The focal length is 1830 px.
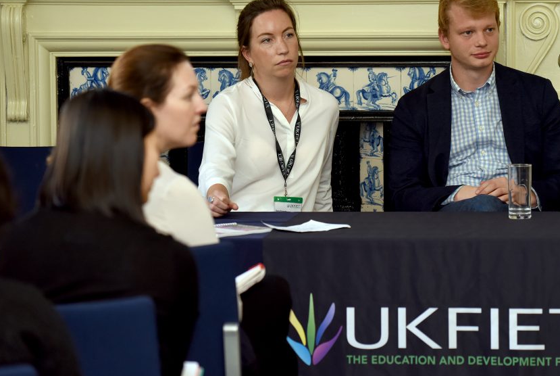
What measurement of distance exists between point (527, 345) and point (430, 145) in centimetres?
234

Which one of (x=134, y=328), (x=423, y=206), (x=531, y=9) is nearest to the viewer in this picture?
(x=134, y=328)

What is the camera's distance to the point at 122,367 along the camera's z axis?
8.69 feet

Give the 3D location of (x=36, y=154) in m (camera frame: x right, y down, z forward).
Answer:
(-0.95, -0.13, 7.14)

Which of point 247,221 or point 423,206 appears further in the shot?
point 423,206

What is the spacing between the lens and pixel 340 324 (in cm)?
470

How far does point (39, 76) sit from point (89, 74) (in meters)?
0.25

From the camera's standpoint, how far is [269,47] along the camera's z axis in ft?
22.6

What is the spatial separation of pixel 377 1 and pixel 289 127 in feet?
6.20

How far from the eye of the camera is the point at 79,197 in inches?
118

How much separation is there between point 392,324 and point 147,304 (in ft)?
7.10

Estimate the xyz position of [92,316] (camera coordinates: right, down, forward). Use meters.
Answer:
(-0.26, 0.17, 2.50)

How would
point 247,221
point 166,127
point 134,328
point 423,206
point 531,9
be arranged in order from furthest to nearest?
point 531,9
point 423,206
point 247,221
point 166,127
point 134,328

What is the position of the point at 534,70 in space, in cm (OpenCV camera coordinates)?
(120, -55, 860)

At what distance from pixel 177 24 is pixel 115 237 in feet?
19.6

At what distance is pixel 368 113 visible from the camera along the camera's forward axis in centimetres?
872

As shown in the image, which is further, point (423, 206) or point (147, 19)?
point (147, 19)

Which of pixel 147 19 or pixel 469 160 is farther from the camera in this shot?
pixel 147 19

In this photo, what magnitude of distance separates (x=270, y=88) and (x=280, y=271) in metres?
2.32

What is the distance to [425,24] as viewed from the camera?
8601mm

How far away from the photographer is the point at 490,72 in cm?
691

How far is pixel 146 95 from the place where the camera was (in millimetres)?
4346

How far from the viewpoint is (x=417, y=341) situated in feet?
15.3
